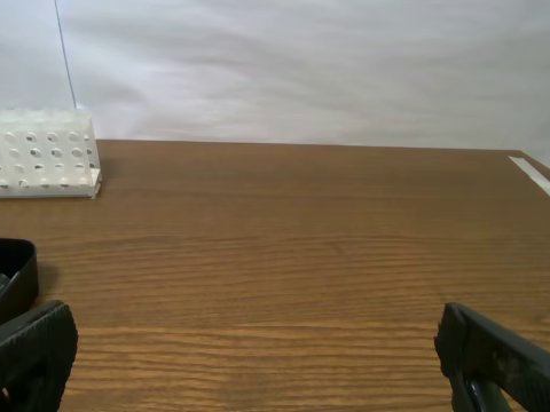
I'm trying to tell which is farther from the camera, the point at (322, 168) or the point at (167, 393).
the point at (322, 168)

Which sits further from the lens, the point at (158, 356) or the point at (49, 24)?
the point at (49, 24)

Which is closest to the camera between the point at (463, 53) and the point at (510, 256)?
the point at (510, 256)

What is the depth value of the point at (384, 370)? Roughly is fine.
287 millimeters

Distance from the point at (49, 24) to the point at (158, 356)? Roughly is fine.
486 millimeters

